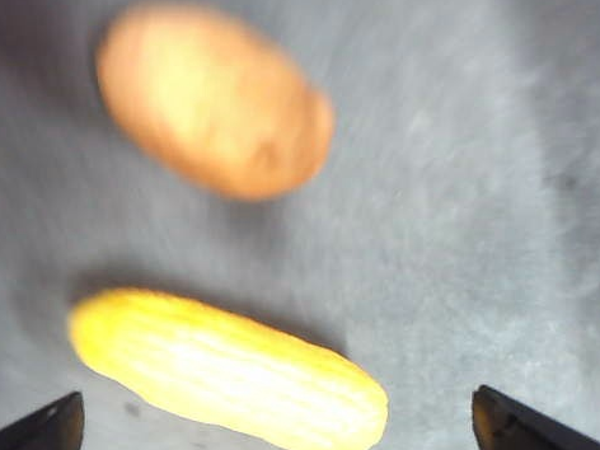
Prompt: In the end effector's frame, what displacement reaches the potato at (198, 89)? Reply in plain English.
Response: Looks like 27 millimeters to the left, 67 millimeters up and 91 millimeters forward.

